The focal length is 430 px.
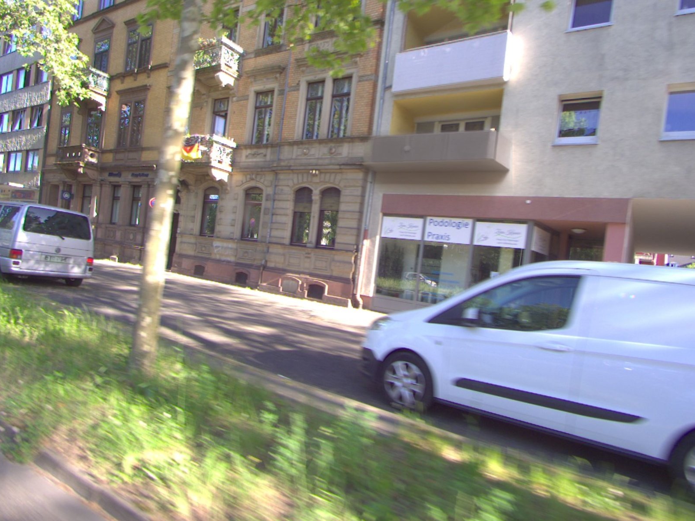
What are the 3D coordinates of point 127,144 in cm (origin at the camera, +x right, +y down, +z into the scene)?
(-1125, -570, 2210)

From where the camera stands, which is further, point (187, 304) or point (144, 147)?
point (144, 147)

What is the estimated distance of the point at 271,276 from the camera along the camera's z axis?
1589 centimetres

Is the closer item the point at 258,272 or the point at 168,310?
the point at 168,310

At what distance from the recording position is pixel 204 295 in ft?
44.2

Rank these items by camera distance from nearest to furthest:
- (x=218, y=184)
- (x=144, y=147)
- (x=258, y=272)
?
(x=258, y=272) → (x=218, y=184) → (x=144, y=147)

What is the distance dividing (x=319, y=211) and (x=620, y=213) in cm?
905

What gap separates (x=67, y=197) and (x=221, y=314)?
20.2 metres

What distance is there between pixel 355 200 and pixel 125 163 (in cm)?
1425

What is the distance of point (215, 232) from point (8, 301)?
38.8 ft

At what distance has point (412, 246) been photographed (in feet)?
47.3

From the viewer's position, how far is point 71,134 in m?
25.5

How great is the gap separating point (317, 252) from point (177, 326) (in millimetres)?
8110

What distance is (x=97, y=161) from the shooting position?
23.3 m

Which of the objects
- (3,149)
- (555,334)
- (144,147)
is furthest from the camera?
(3,149)

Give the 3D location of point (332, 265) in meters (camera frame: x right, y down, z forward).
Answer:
(-0.52, 0.17, 14.52)

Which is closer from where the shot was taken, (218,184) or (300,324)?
(300,324)

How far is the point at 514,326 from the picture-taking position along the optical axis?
12.4 feet

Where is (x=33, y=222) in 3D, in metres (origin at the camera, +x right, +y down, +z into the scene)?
(-7.01, -0.80, 9.59)

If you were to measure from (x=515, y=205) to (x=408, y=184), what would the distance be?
10.7 feet

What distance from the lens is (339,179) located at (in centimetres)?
1463

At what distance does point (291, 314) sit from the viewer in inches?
448

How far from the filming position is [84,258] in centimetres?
1038
